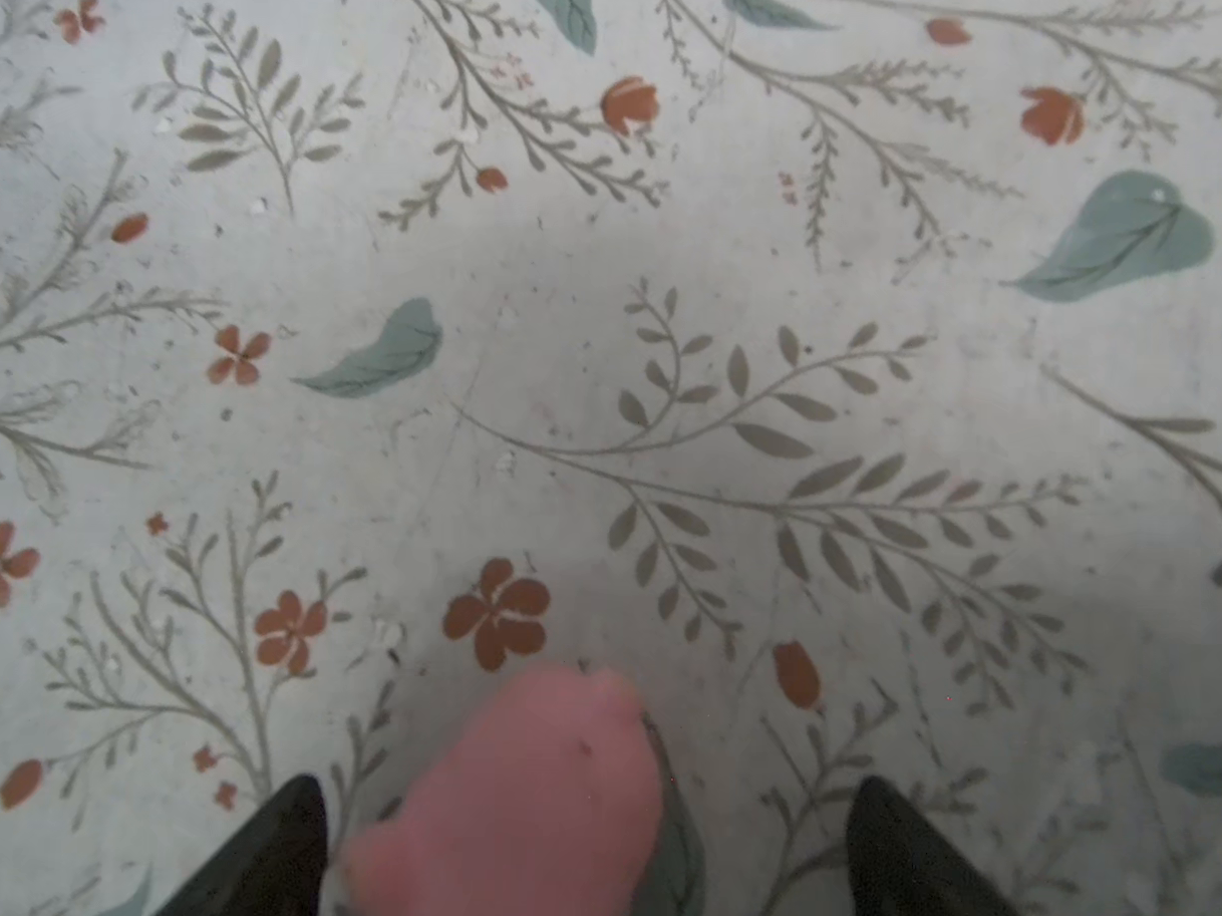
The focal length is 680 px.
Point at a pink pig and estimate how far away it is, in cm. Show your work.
Position in the image: (493, 884)
Endpoints: (403, 803), (627, 907)
Apparent span = sqrt((627 - 403)**2 + (907 - 803)**2) = 247 px
Real span ~ 3.0 cm
Distance from the camera = focal length * real span / apparent span = 680 * 3.0 / 247 = 8.3 cm
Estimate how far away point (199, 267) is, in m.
0.134
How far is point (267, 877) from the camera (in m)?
0.075
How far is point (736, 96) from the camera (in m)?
0.131
